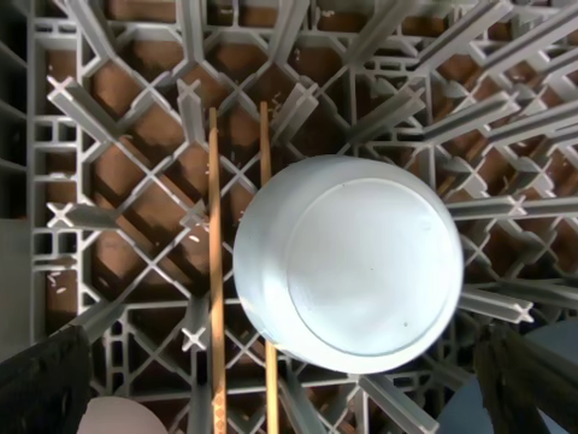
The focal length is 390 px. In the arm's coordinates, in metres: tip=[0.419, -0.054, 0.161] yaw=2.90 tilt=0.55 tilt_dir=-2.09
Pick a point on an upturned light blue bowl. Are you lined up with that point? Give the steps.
Upturned light blue bowl: at (349, 264)
Where the gripper would land: (239, 302)
Gap right in the picture ≈ 0.045 m
Gap up in the picture ≈ 0.021 m
Picture right, in the arm's axes = (cos(yaw), sin(yaw)) = (cos(2.90), sin(2.90)) = (-0.971, 0.239)
Picture up, in the arm's axes = (-sin(yaw), cos(yaw)) = (-0.239, -0.971)
Move = gap right × picture right + gap up × picture up = 0.045 × (-0.971, 0.239) + 0.021 × (-0.239, -0.971) = (-0.049, -0.010) m
Target = tip + move = (0.419, -0.054) + (-0.049, -0.010) = (0.370, -0.064) m
Distance to move = √((-0.049)² + (-0.010)²) = 0.050 m
Lined up (within 0.02 m)? 0.050 ≥ 0.02, so no
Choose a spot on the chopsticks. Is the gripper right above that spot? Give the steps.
Chopsticks: at (214, 242)
Where the gripper would land: (239, 302)
Gap right in the picture ≈ -0.013 m
Gap up in the picture ≈ 0.033 m
Picture right, in the arm's axes = (cos(yaw), sin(yaw)) = (cos(2.90), sin(2.90)) = (-0.971, 0.239)
Picture up, in the arm's axes = (-sin(yaw), cos(yaw)) = (-0.239, -0.971)
Move = gap right × picture right + gap up × picture up = -0.013 × (-0.971, 0.239) + 0.033 × (-0.239, -0.971) = (0.005, -0.035) m
Target = tip + move = (0.419, -0.054) + (0.005, -0.035) = (0.424, -0.089) m
Distance to move = √(0.005² + (-0.035)²) = 0.035 m
Lined up (within 0.02 m)? 0.035 ≥ 0.02, so no
